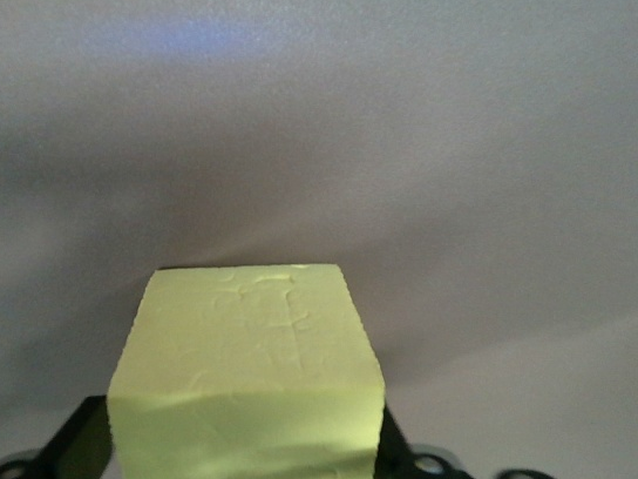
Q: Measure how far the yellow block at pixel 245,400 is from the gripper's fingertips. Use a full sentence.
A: The gap between the jaw tips and the yellow block at pixel 245,400 is about 6.9 centimetres.
